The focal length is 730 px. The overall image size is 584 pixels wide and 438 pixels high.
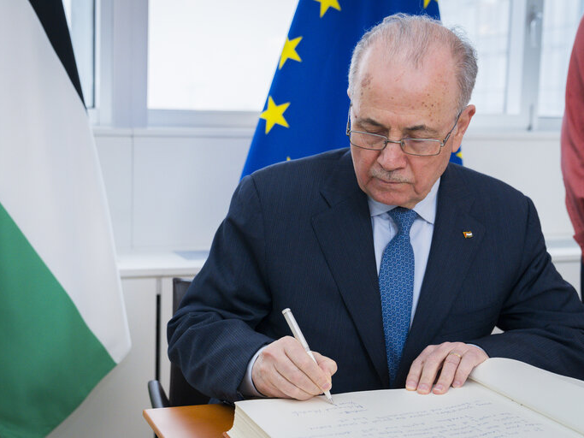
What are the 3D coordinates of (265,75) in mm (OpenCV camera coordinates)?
(-122, -660, 3378)

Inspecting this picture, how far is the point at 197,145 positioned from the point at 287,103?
554mm

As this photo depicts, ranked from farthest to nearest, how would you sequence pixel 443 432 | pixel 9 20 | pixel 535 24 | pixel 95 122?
pixel 535 24 > pixel 95 122 > pixel 9 20 > pixel 443 432

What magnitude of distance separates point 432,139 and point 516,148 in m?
2.31

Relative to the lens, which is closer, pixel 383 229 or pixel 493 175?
pixel 383 229

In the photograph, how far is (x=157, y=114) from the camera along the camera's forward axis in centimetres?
323

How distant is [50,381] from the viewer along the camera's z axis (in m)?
2.20

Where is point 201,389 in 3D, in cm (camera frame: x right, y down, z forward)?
(-18, 33, 143)

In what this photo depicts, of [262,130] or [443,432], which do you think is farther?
[262,130]

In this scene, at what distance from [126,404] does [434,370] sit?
1.66 metres

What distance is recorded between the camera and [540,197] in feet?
12.2

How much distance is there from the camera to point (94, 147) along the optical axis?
2260mm

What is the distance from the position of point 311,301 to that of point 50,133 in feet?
3.38

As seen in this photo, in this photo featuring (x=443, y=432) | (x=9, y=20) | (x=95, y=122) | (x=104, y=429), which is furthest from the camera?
(x=95, y=122)

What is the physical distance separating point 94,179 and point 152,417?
3.69 feet

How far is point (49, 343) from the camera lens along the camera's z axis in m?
2.17

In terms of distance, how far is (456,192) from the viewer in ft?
5.78

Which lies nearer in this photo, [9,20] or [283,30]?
[9,20]

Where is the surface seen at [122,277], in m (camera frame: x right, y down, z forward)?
(-0.62, 0.21, 2.68)

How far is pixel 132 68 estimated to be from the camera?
3.11 m

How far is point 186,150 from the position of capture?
3.11 m

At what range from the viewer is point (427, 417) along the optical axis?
1164 millimetres

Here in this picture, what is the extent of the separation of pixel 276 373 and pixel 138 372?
5.21 ft
